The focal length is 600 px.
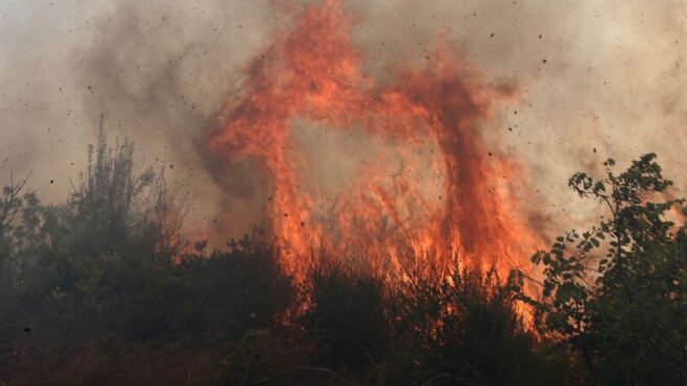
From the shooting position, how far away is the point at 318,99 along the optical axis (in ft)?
63.0

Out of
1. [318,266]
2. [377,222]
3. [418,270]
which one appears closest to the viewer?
[418,270]

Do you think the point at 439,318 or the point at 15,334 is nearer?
the point at 439,318

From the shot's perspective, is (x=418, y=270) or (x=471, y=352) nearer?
(x=471, y=352)

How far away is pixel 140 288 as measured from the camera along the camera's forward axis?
677 inches

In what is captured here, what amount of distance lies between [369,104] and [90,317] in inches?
395

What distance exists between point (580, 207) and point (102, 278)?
14651mm

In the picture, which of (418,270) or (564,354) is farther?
(418,270)

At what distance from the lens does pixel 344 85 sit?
61.8 ft

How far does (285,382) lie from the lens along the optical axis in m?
11.1

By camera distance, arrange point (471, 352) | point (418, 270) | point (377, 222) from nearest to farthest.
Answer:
point (471, 352) → point (418, 270) → point (377, 222)

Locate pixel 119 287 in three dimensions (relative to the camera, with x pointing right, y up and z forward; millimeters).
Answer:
(-6349, -2680, 17687)

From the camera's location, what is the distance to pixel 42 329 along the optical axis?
16.7 m

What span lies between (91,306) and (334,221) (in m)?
7.18

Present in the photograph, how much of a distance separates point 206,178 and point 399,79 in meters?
9.30

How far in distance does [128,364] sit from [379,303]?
5.69 m

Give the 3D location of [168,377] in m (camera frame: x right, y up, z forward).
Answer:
(-3.51, -3.71, 12.53)

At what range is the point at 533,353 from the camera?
29.4 feet

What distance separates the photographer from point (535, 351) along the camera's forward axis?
910cm

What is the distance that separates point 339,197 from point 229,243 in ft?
12.8

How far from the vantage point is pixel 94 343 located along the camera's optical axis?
49.8ft

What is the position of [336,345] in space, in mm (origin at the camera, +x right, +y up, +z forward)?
(-116, -3196, 12692)

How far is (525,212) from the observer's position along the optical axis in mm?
15552
